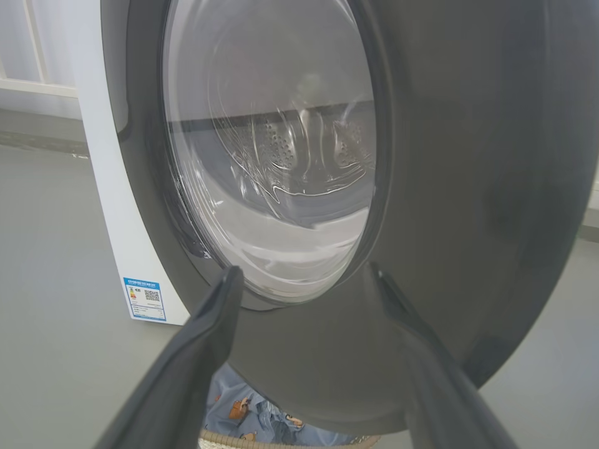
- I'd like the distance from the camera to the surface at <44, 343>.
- about 56.9 cm
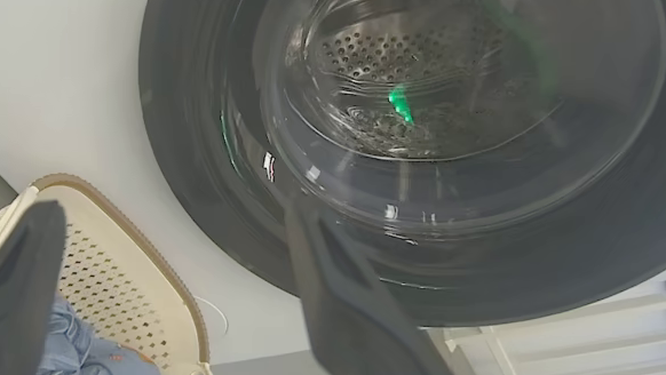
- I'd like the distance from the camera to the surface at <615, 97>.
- about 48.9 cm
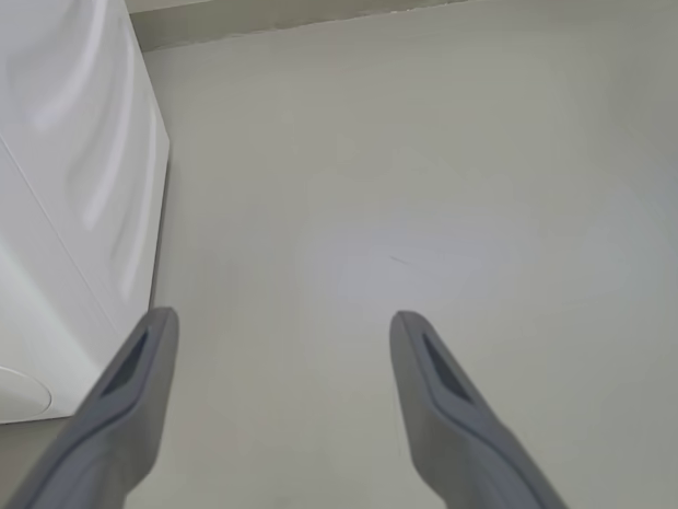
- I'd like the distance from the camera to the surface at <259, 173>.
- about 70.3 cm
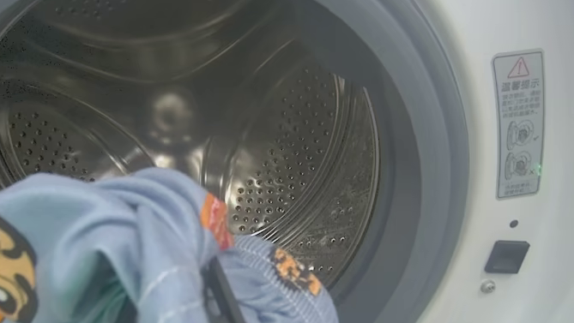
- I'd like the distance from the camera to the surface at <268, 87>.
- about 52.3 cm
